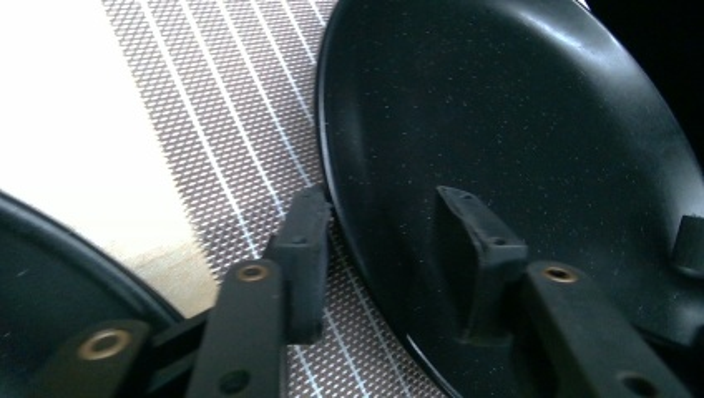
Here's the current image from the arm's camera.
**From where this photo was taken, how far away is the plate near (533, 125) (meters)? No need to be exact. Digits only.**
0.17

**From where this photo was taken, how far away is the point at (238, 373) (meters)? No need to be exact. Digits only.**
0.05

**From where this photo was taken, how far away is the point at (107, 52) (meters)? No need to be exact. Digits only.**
0.11

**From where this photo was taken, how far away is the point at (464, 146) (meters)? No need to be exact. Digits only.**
0.15

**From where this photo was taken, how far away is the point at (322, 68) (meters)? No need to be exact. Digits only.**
0.09

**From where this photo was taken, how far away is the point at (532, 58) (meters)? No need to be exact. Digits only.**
0.18

